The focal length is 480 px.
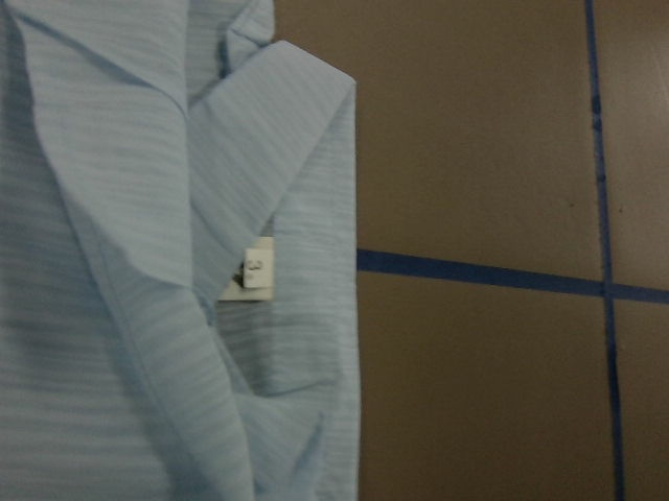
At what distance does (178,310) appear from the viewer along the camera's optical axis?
0.164m

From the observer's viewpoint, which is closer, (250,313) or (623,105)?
(250,313)

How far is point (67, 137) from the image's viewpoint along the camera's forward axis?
0.525ft

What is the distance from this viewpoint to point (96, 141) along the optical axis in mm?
164

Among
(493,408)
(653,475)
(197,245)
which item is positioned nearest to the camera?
(197,245)

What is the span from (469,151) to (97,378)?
0.688 feet

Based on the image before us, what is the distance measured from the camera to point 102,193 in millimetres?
161

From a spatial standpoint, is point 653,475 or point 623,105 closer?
point 653,475

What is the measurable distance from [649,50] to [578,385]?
11.51 inches

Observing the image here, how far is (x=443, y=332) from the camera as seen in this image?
0.775 feet

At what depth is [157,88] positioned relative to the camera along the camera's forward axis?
0.179m

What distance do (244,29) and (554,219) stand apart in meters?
0.210

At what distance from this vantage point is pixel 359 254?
8.57 inches

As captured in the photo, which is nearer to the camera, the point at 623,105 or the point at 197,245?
the point at 197,245

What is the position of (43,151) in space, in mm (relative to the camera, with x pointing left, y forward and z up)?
(95, 156, 31)

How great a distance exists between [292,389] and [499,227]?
15.1cm

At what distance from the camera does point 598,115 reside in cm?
34.0

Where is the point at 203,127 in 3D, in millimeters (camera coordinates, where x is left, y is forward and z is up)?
(51, 186, 47)

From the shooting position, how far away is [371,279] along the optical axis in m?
0.219

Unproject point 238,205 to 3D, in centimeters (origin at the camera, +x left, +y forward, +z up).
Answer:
(3.8, 18.8, 1.7)

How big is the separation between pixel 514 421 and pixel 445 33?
214mm

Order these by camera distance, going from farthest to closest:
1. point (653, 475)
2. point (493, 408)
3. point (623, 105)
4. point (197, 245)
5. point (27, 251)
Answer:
1. point (623, 105)
2. point (653, 475)
3. point (493, 408)
4. point (197, 245)
5. point (27, 251)

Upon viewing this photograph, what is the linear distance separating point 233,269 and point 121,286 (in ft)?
0.132
